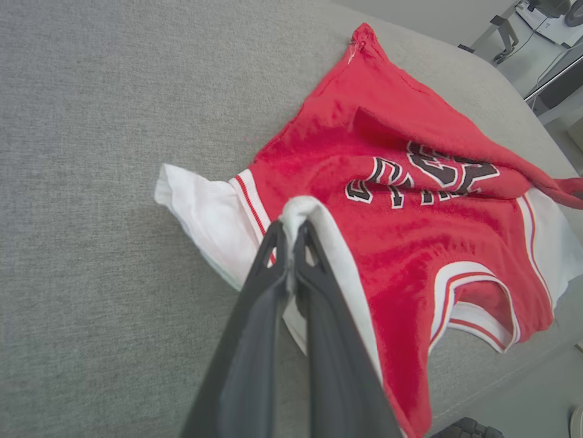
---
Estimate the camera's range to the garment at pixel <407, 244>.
227 millimetres, roughly.
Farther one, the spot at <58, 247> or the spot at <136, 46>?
The spot at <136, 46>, I'd say.
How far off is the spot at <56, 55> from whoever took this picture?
The camera is 171 millimetres from the spot at <56, 55>.
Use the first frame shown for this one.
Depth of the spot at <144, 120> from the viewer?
Around 179 millimetres.
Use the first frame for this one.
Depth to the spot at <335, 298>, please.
Roughly 72 millimetres.
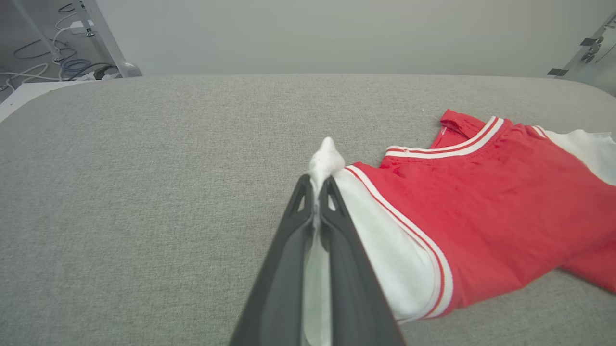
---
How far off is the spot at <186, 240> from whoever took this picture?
Roughly 185 millimetres.
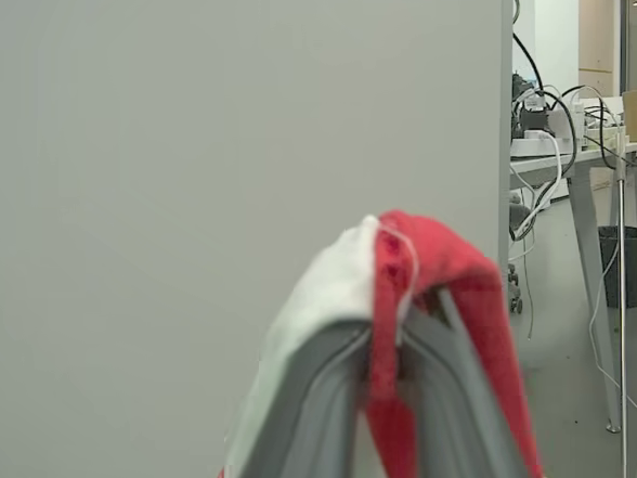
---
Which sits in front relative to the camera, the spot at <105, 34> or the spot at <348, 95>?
It looks like the spot at <105, 34> is nearer.
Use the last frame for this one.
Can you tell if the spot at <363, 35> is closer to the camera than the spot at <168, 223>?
No.
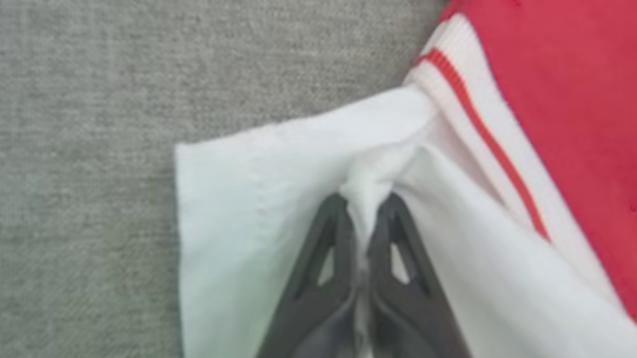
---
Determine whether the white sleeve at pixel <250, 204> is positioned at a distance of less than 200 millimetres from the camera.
Yes.
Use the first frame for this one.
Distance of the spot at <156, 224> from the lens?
Its depth is about 159 millimetres.
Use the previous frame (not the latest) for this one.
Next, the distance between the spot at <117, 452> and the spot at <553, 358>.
2115 millimetres or so.
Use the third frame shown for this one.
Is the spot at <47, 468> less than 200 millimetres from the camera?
No.
